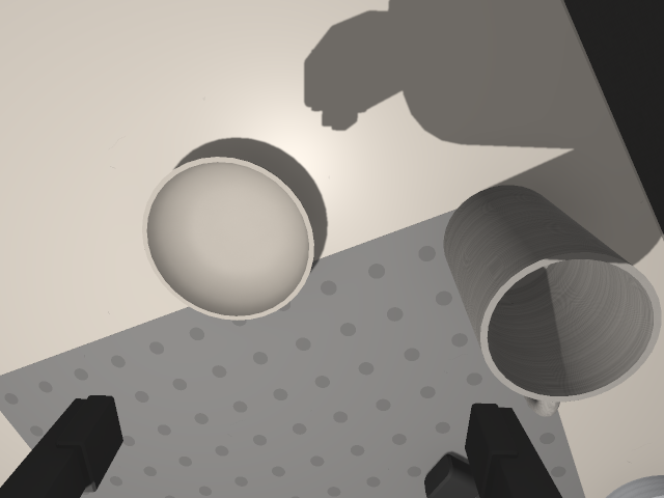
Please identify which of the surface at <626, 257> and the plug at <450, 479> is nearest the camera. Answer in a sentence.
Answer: That would be the surface at <626, 257>.
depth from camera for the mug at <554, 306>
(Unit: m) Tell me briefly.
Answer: Roughly 0.269 metres from the viewpoint.
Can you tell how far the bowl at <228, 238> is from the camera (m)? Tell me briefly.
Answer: About 0.308 metres.
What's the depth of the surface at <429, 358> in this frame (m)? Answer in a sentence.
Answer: I'd say 0.335 metres.
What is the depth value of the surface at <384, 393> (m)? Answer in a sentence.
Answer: The depth is 0.349 metres.
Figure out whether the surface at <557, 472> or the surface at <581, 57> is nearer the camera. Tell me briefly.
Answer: Looks like the surface at <581, 57>.
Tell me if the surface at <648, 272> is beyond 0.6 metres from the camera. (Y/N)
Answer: N
